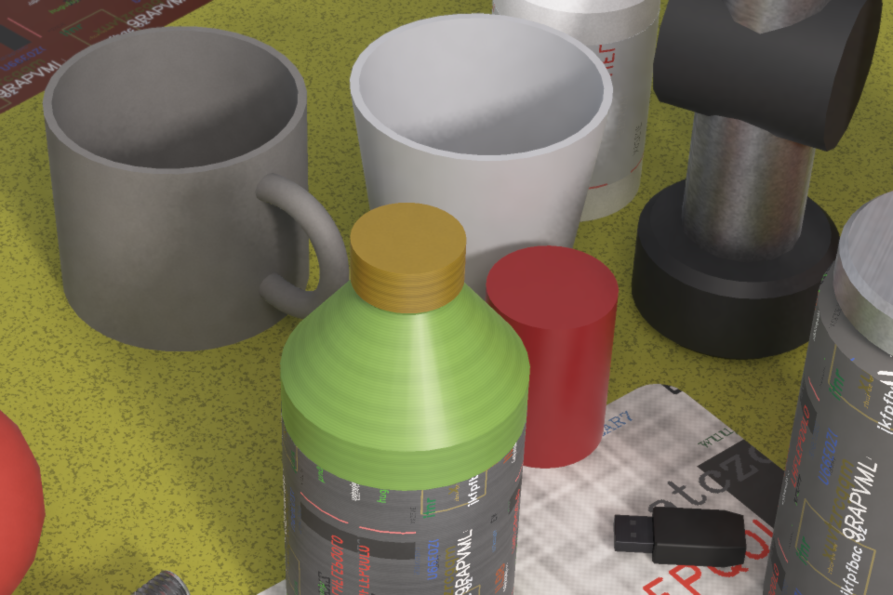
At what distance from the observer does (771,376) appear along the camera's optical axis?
2.361ft

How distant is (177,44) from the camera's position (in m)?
0.741

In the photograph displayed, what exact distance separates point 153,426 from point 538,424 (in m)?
0.129

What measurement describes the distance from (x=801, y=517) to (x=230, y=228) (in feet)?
0.722

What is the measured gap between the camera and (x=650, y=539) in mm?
645

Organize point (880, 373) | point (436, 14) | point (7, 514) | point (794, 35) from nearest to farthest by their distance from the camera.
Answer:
point (880, 373) < point (7, 514) < point (794, 35) < point (436, 14)

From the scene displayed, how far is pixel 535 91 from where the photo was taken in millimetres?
724

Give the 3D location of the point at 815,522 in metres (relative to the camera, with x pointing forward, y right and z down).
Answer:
(0.577, 0.102, 0.063)

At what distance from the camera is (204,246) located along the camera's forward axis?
27.28 inches

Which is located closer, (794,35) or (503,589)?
(503,589)

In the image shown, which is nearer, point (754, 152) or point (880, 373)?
point (880, 373)

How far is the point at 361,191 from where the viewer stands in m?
0.795

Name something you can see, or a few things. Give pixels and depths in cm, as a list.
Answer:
- plug (684,536): 64.3 cm
- cup (483,112): 73.4 cm

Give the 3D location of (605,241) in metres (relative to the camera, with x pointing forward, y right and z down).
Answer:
(0.776, 0.059, -0.021)

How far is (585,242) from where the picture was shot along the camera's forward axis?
2.542 ft

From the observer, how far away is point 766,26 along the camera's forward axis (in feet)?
2.143

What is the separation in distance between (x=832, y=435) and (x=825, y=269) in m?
0.168

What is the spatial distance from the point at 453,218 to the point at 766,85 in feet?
0.522
